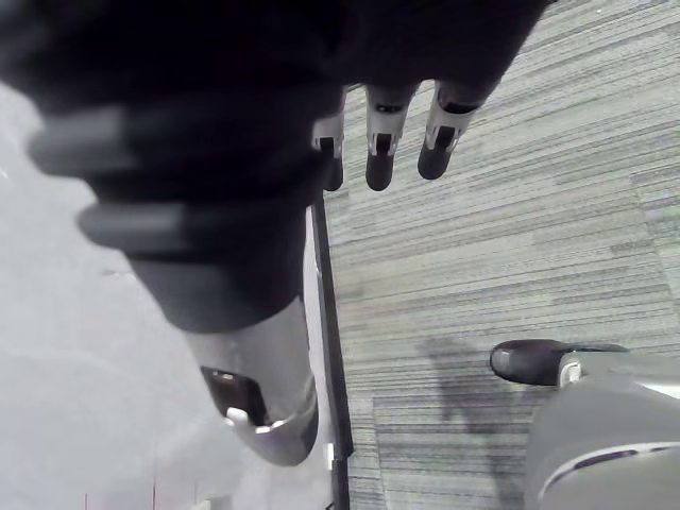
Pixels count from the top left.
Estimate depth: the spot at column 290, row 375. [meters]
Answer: around 0.06 meters
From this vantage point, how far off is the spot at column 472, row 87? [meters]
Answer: around 0.08 meters
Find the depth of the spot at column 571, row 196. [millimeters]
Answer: around 589 millimeters
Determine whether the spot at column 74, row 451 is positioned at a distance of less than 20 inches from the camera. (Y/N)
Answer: Y
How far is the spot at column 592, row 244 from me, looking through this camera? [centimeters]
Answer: around 56 centimeters
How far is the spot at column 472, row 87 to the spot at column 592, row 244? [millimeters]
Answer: around 635 millimeters
